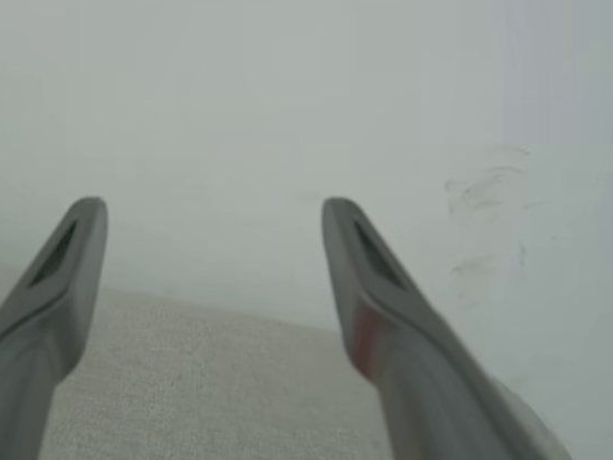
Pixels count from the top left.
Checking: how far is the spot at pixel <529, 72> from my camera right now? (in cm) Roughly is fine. That's 62 centimeters.
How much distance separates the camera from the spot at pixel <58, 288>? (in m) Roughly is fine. I'd say 0.08 meters.
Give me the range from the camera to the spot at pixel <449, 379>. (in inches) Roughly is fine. Approximately 3 inches.
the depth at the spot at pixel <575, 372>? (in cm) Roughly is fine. Maybe 78 centimeters.
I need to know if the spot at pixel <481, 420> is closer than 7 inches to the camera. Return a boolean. true
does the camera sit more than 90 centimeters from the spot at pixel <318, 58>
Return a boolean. false
